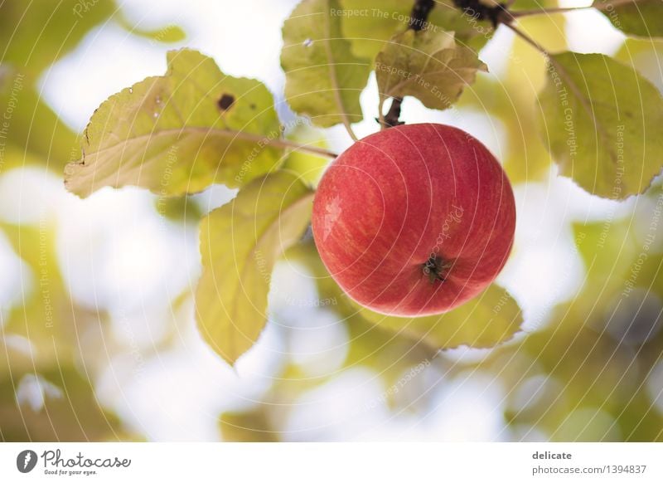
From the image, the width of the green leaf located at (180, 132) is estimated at 5.3 cm.
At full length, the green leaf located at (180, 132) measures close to 8.0 cm.
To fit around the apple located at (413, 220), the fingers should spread 6.7 cm.
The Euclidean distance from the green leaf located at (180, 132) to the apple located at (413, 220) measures 10.2 cm.
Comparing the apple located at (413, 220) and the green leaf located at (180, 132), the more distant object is the green leaf.
